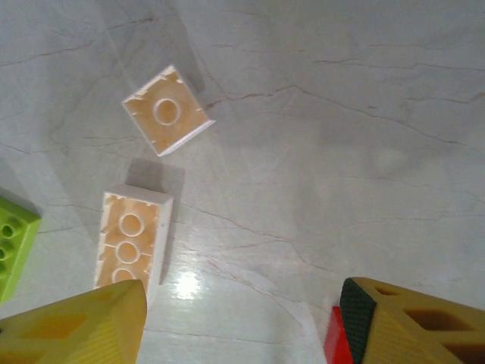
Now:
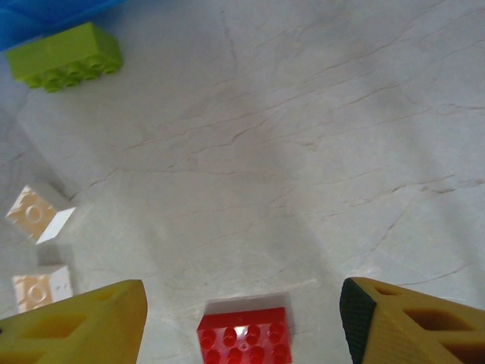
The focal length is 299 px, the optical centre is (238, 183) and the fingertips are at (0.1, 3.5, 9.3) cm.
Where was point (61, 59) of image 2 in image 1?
out of view
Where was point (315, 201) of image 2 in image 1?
out of view
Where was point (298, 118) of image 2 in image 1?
out of view
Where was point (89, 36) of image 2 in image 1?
out of view
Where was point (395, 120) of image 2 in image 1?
out of view
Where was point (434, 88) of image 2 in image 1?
out of view
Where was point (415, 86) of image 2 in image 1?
out of view
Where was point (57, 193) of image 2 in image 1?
[197, 93]
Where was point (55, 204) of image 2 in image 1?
[203, 108]
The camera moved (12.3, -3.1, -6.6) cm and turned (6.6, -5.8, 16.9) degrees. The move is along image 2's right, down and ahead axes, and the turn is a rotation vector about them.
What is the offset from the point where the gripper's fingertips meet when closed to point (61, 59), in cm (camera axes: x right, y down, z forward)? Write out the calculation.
Same point in image 1: out of view, so can't triangulate
Estimated depth ≈ 18.8 cm
Right of the camera ≈ -11.3 cm
Down from the camera ≈ -7.9 cm
From the fingertips = (right, down, depth) − fingertips = (-11.3, -7.9, 18.8) − (0.1, 3.5, 9.3) = (-11.4, -11.4, 9.5) cm
Is that point where the fingertips would close? no
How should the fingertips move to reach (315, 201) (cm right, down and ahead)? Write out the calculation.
Same point in image 1: out of view, so can't triangulate
Estimated depth ≈ 20.8 cm
Right of the camera = (x − centre x) × depth ÷ focal length = (315 − 238) × 20.8 ÷ 299 = 5.4 cm
Down from the camera = (y − centre y) × depth ÷ focal length = (201 − 183) × 20.8 ÷ 299 = 1.3 cm
From the fingertips = (right, down, depth) − fingertips = (5.4, 1.3, 20.8) − (0.1, 3.5, 9.3) = (5.3, -2.2, 11.5) cm
Is that point where the fingertips would close? no
